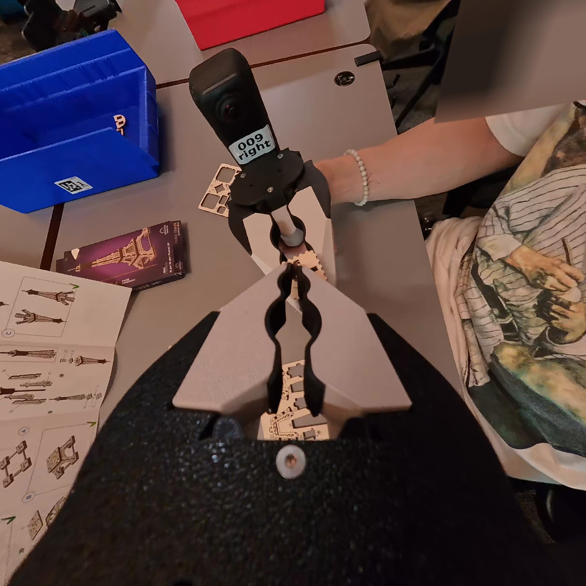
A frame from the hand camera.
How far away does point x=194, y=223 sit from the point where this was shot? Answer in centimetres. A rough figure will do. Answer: 39
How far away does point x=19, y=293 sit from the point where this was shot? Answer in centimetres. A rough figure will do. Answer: 28
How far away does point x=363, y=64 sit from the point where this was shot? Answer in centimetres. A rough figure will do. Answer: 43
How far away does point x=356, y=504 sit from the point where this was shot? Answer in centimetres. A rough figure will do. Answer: 4
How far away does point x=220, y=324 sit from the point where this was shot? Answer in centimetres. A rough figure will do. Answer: 9
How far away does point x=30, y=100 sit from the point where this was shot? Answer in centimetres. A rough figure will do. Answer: 45
